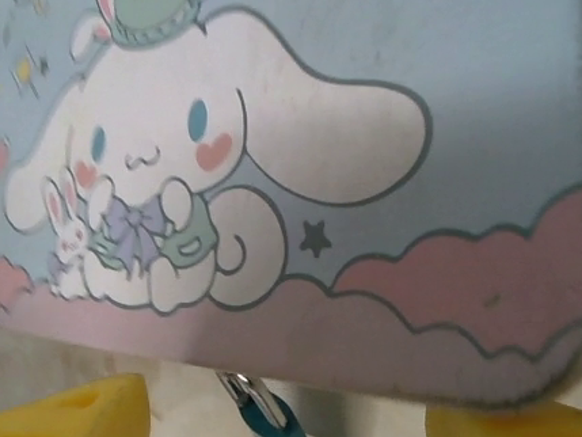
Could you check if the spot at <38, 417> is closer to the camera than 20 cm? Yes.
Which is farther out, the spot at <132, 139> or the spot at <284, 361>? The spot at <132, 139>.
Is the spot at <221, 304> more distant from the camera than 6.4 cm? Yes.
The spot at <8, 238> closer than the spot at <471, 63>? No.
